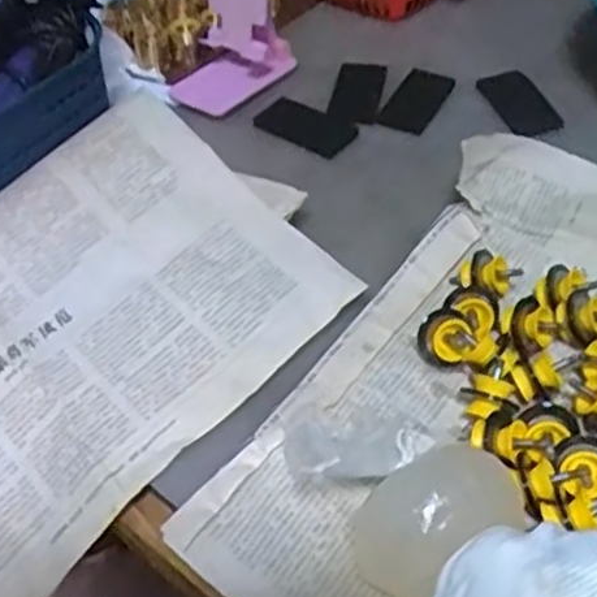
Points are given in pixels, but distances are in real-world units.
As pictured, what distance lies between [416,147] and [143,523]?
35.5cm

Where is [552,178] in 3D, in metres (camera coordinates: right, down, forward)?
(0.172, -0.081, 0.541)

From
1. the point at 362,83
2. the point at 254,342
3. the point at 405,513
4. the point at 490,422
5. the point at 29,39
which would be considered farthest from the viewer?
the point at 362,83

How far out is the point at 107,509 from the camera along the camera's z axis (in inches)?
17.37

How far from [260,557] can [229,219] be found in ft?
0.74

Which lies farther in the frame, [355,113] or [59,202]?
[355,113]

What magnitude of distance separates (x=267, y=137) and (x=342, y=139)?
0.06 metres

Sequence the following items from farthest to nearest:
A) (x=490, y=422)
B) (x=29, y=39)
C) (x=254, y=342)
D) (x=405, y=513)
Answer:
(x=29, y=39) > (x=254, y=342) > (x=490, y=422) > (x=405, y=513)

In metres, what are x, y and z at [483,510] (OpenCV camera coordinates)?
(0.083, 0.096, 0.361)

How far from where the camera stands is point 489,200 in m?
0.56

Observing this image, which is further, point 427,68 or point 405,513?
point 427,68

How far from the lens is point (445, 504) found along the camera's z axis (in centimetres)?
36.7

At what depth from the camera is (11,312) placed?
0.51 m

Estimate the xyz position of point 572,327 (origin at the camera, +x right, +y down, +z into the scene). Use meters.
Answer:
(0.164, 0.017, 0.477)

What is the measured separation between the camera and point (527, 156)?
1.782 ft

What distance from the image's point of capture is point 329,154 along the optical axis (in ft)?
2.10

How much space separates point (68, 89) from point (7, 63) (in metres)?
0.06

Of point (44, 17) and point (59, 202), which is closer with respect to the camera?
point (59, 202)

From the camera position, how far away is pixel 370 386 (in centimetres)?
47.1

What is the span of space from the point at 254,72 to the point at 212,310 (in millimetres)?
284

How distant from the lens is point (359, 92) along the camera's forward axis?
2.214ft

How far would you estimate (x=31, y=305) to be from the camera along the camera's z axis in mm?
510

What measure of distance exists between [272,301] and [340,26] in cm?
38.0
